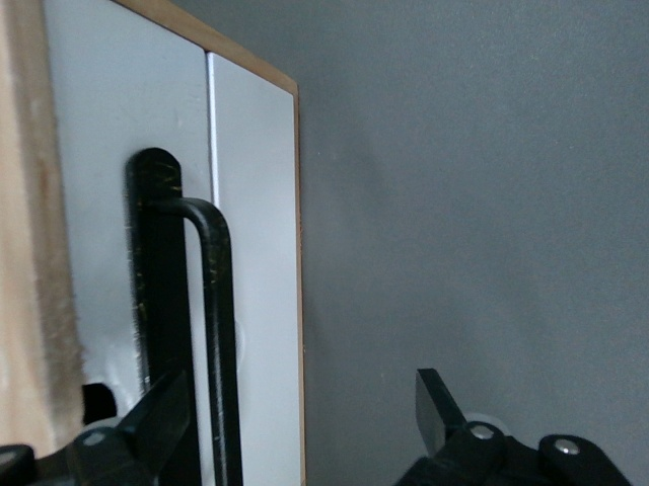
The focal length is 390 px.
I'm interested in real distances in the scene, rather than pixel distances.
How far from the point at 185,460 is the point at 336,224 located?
0.612ft

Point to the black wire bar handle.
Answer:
[218,335]

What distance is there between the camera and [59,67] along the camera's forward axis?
4.93 inches

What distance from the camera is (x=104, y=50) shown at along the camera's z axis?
0.460ft

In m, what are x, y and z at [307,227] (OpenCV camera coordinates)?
(-0.016, -0.016, 0.316)

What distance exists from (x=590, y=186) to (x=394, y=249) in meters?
0.132

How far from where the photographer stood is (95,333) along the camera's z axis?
14.2 cm

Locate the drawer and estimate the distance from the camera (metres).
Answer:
[253, 233], 0.241 metres

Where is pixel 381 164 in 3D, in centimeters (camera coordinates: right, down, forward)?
(4.0, -6.1, 29.0)

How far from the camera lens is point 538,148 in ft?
0.835

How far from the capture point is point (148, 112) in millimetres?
161

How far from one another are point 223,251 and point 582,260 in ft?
0.752

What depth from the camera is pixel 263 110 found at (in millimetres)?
251

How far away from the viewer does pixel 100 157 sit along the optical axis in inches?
5.55

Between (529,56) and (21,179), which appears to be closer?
(21,179)

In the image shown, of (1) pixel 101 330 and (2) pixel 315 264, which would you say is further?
(2) pixel 315 264

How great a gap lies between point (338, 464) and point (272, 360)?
0.132 m

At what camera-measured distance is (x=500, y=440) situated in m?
0.101

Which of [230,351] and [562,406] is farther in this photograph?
[562,406]
